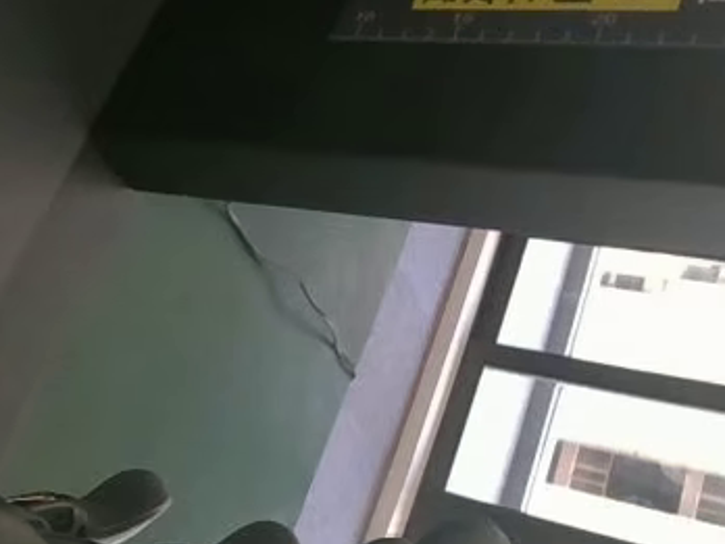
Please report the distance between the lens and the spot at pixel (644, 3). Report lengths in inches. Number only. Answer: 12.0
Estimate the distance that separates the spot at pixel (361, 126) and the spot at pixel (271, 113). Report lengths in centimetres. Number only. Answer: 3.8
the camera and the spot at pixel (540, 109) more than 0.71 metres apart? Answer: no
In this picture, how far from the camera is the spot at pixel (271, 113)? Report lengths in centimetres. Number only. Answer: 34.2
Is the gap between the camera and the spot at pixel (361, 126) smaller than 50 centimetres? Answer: yes
